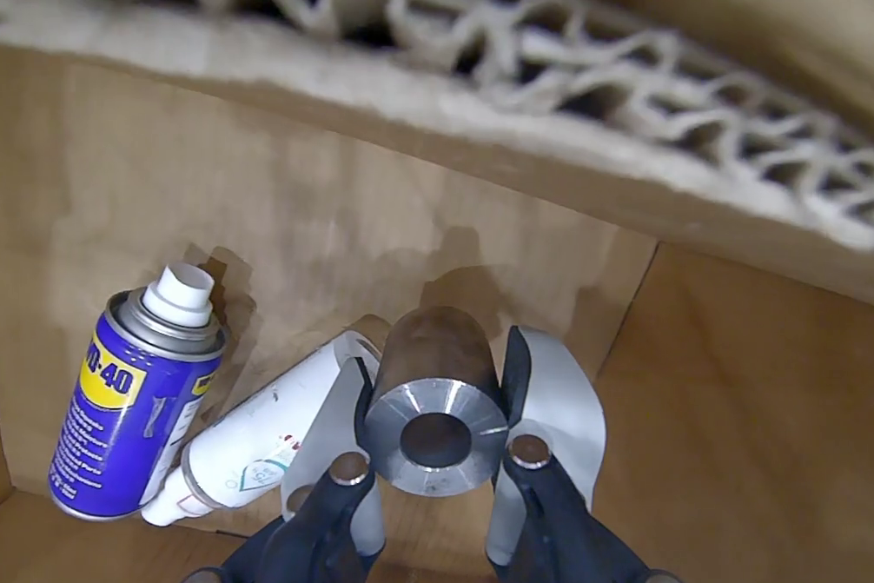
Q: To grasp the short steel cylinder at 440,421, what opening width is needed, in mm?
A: ~32 mm
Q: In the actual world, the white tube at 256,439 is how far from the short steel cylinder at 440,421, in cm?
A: ~9.7 cm
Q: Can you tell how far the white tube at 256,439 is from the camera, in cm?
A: ~16.4 cm
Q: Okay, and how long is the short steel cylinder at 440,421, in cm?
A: ~5.2 cm
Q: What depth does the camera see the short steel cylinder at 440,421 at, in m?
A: ~0.103 m
